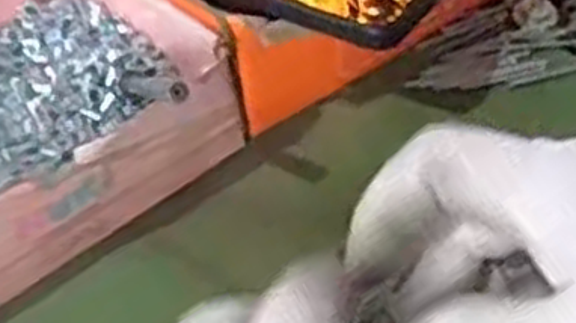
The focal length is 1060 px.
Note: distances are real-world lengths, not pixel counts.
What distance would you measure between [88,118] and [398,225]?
20.0cm

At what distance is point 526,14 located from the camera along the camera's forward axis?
19.30 inches

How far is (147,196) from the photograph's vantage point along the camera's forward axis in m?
0.42

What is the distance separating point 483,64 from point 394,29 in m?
0.07

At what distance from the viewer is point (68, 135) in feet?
1.45

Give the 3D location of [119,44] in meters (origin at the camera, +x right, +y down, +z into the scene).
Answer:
(-0.074, -0.051, 0.468)

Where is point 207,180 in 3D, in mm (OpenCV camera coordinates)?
(-34, 8, 447)

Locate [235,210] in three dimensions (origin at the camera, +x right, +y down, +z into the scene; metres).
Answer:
(-0.021, 0.020, 0.432)

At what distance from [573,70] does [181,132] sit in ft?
0.57

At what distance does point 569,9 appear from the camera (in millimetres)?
499

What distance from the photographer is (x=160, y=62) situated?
460mm

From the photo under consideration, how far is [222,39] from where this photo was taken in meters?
0.42

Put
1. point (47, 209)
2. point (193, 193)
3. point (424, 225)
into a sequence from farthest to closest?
point (193, 193) → point (47, 209) → point (424, 225)

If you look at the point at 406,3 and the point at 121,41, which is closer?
the point at 406,3

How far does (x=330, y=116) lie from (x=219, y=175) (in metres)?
0.06

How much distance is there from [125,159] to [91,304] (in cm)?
5.6

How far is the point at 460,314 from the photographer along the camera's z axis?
0.28m

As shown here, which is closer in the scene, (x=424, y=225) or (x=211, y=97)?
(x=424, y=225)

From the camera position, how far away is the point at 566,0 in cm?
50.0

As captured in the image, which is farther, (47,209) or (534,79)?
(534,79)

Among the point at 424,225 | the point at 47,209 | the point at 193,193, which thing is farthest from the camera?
the point at 193,193

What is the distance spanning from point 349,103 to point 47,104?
0.434 feet

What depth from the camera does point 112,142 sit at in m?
0.40
